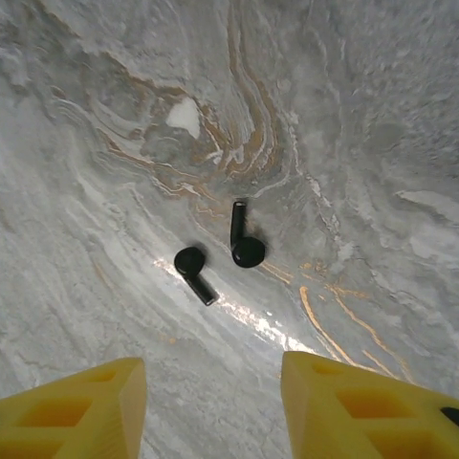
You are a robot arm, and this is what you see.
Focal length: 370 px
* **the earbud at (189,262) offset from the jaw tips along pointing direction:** 102 mm.
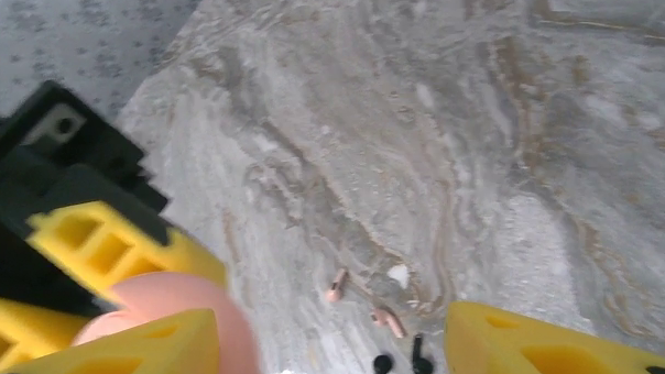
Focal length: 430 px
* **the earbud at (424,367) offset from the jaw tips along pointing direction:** 169 mm.
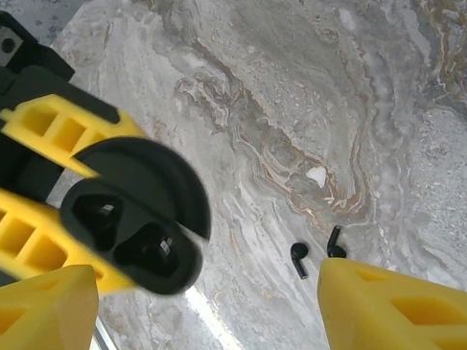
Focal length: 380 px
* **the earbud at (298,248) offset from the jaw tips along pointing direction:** 207 mm.
